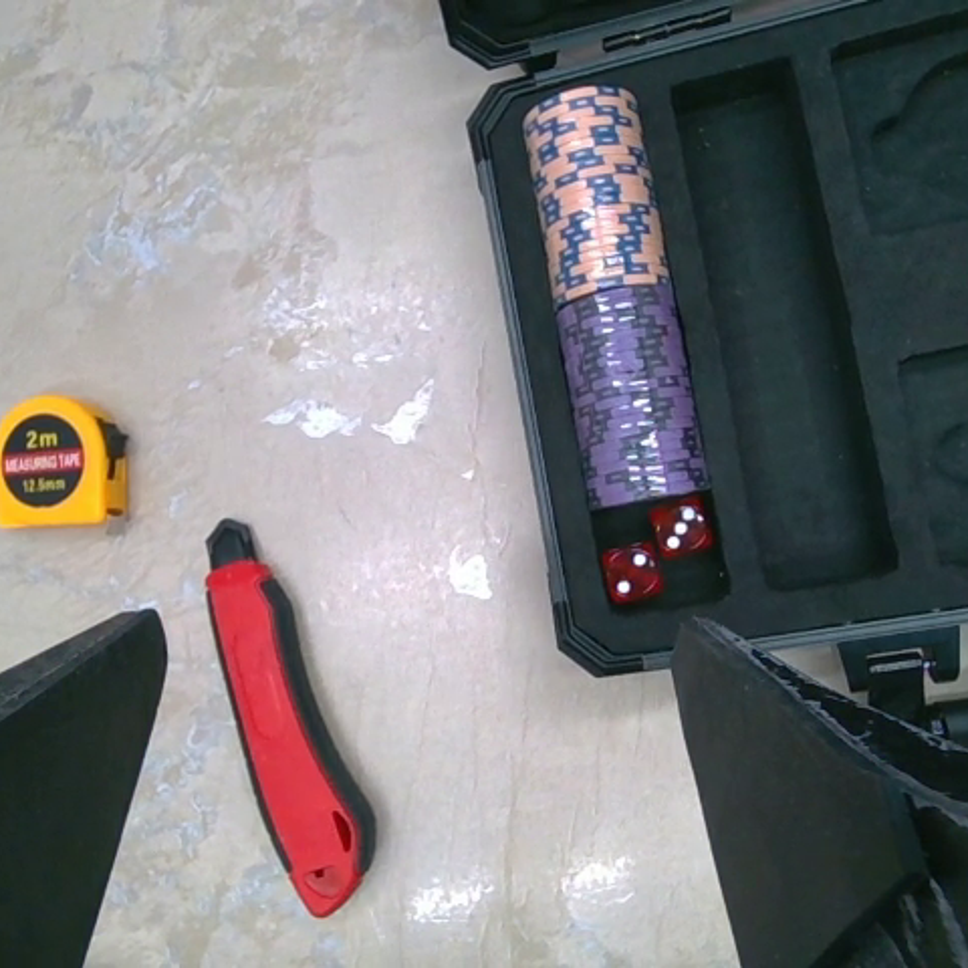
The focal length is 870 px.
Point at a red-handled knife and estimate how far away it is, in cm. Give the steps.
Location: (315, 811)
Endpoints: (208, 537), (349, 895)
Size in pixels = √((349 − 208)² + (895 − 537)²) = 385 px
True size ≈ 15.5 cm
Depth = focal length × true size / size in pixels = 870 × 15.5 / 385 = 35.0 cm
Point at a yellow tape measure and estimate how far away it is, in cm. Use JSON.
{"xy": [61, 444], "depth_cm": 36.8}
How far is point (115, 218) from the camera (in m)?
0.392
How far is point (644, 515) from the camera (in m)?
0.298
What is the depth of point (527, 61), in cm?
30.9
